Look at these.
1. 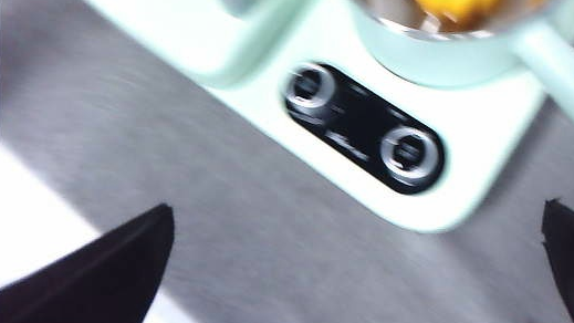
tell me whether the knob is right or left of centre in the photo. right
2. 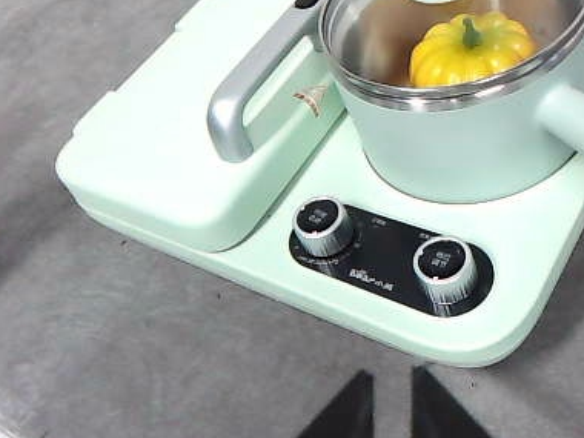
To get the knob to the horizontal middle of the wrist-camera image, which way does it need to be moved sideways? left
